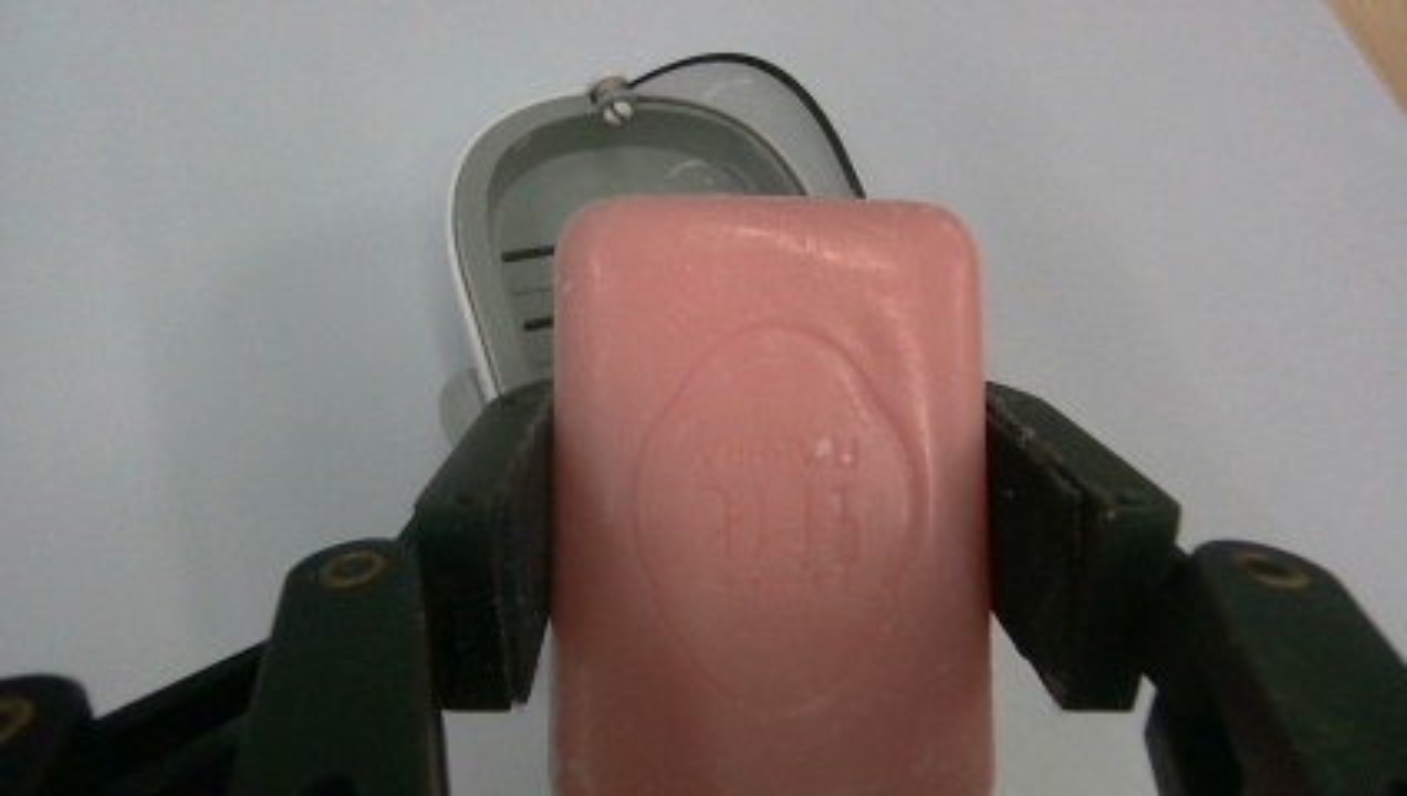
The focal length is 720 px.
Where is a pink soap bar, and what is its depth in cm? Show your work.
Pixel: (768, 489)
Edges: (555, 495), (983, 495)
Span in the image = 983 - 555 = 428 px
Real span ≈ 4.7 cm
Depth = focal length · real span / span in the image = 720 · 4.7 / 428 = 7.9 cm
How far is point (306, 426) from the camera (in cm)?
18.2
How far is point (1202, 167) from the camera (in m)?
0.228
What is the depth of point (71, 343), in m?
0.183
